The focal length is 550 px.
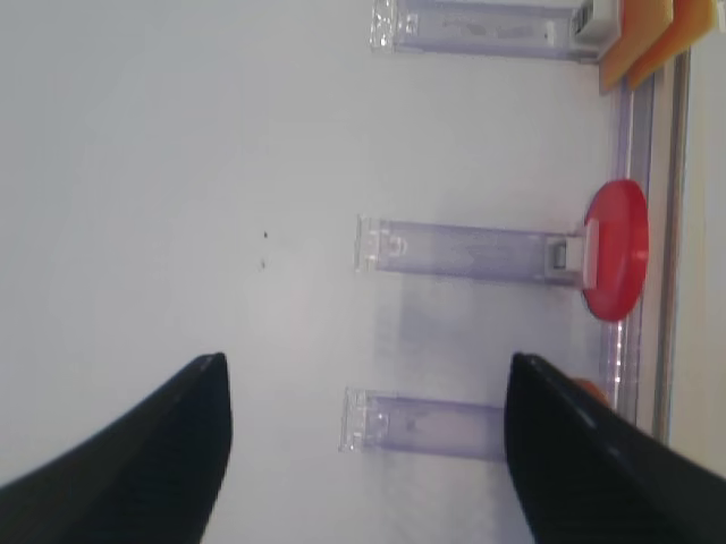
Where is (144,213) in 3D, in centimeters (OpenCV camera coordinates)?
(-15.1, -2.3, 38.4)

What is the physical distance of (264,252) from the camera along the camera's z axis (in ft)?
1.238

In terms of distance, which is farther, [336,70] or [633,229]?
[336,70]

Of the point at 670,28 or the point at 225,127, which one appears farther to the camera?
the point at 225,127

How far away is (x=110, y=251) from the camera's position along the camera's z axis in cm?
38.3

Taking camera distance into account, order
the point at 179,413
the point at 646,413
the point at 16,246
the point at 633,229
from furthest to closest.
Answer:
1. the point at 16,246
2. the point at 646,413
3. the point at 633,229
4. the point at 179,413

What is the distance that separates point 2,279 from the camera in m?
0.387

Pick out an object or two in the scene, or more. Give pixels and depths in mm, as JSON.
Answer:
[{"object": "white table", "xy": [170, 171], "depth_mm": 385}, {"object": "flat round red tomato slice", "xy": [616, 249], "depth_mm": 303}]

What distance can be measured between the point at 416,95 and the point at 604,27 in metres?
0.121

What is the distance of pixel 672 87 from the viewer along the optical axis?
0.371m

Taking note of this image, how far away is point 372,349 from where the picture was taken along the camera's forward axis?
37.0 cm

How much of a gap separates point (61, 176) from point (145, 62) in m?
0.098

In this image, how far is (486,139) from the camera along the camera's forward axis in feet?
1.235

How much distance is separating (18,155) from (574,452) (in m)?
0.421

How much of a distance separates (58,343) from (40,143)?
0.140 metres

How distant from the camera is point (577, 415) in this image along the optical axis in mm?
89

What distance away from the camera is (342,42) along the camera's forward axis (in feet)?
1.268

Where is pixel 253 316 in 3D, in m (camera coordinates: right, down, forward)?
(-0.075, 0.047, 0.375)
